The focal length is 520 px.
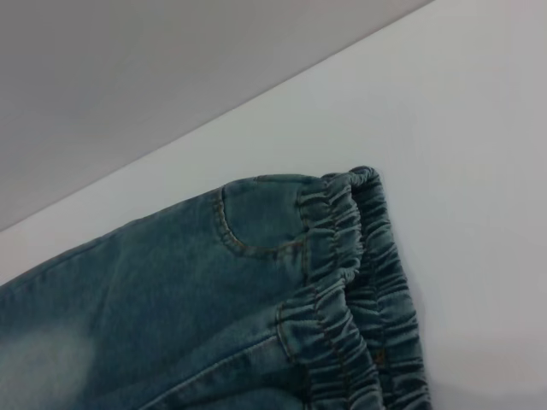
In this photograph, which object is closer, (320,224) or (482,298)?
(482,298)

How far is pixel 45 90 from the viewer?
423 millimetres

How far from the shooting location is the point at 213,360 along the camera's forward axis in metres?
0.320

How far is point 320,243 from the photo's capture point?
331 millimetres

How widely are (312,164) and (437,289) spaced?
139 mm

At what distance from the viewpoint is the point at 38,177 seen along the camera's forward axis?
0.521 metres

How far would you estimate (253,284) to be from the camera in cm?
35.3

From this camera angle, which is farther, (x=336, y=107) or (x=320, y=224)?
(x=336, y=107)

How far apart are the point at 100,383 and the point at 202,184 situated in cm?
17.5

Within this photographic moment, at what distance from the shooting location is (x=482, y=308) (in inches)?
10.74

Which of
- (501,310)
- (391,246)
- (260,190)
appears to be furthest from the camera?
(260,190)

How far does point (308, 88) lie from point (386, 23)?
7.9cm

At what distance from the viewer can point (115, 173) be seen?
0.528 meters

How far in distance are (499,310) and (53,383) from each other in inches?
13.63

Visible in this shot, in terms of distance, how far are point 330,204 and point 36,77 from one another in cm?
25.7

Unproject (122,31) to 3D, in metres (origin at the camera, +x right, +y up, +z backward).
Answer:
(-0.116, 0.129, -0.385)

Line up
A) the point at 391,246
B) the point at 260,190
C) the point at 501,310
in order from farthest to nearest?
the point at 260,190 > the point at 391,246 > the point at 501,310

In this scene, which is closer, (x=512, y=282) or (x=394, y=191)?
(x=512, y=282)

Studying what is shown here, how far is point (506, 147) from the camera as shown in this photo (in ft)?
1.010

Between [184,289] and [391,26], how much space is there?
0.260m

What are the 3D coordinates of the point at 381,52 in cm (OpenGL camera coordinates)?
(7.8, 11.8, -40.2)

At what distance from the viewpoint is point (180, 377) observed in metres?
0.331

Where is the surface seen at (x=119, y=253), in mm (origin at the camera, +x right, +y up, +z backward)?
(-139, -41, -450)
